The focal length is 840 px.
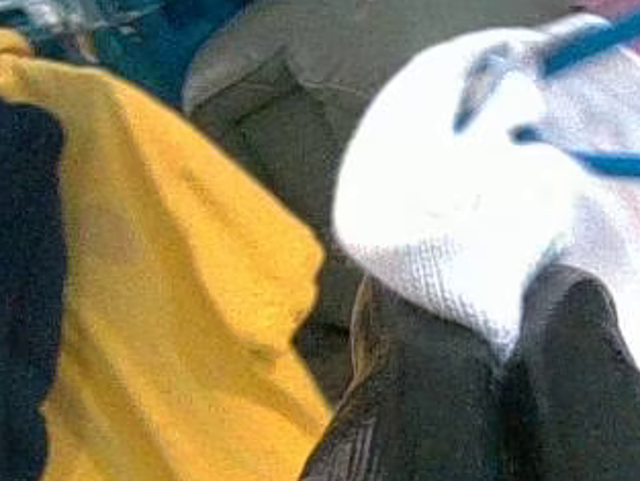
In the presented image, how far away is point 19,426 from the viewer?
2.183 feet

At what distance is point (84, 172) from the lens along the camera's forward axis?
622 millimetres

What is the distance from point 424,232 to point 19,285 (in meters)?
0.582

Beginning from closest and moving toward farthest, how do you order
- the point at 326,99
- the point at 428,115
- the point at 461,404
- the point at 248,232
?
1. the point at 461,404
2. the point at 428,115
3. the point at 248,232
4. the point at 326,99

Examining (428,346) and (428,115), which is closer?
(428,346)

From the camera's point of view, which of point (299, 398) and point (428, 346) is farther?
point (299, 398)

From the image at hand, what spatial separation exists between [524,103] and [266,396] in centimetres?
59.2

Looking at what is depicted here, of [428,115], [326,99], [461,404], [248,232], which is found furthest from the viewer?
[326,99]

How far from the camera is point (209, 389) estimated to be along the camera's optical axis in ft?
2.237

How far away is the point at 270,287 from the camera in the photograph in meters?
0.622

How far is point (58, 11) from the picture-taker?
104.2 centimetres

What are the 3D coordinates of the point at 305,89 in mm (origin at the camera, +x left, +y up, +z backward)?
(13, 153, -859)

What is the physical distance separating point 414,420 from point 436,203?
2.5 centimetres

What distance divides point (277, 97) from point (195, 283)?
0.338 meters

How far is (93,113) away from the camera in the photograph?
23.13 inches

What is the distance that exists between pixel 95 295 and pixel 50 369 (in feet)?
0.207

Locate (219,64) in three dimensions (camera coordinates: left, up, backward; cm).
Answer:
(10.9, 19.5, -95.0)

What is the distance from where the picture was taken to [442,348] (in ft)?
0.233

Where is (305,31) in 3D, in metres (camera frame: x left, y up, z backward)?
(0.013, 0.214, -0.865)

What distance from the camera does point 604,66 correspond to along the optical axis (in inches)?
4.74

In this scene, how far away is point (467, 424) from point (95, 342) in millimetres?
649

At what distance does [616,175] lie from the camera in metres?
0.118
